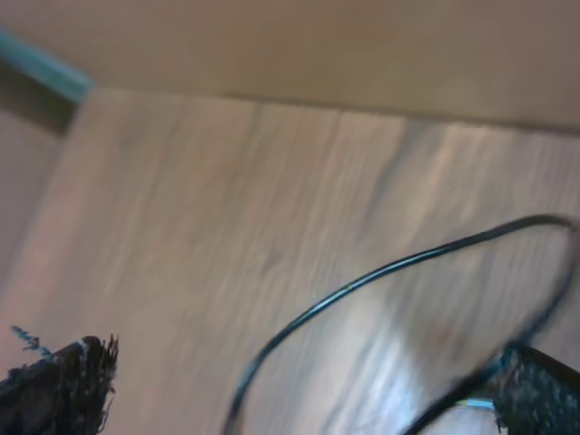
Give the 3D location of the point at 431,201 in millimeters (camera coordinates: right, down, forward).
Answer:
(85, -10, 231)

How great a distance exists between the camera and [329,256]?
0.26 metres

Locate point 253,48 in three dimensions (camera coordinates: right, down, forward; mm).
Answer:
(-23, -106, 246)

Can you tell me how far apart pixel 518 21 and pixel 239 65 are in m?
0.18

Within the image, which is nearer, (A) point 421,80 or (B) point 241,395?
(A) point 421,80

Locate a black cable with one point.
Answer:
(410, 260)

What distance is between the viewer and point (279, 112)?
1.007 ft

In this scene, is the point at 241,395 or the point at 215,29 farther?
the point at 241,395

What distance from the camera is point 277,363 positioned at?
0.837 feet

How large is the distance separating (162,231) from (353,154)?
176mm

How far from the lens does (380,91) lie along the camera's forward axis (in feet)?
0.79

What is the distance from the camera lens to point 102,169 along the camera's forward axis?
401 millimetres

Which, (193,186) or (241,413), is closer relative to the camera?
(241,413)

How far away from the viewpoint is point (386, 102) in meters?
0.25

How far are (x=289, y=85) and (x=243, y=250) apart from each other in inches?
4.86

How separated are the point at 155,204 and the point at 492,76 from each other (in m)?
0.28

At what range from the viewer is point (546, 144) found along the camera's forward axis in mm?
207

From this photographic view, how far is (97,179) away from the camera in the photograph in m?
0.40
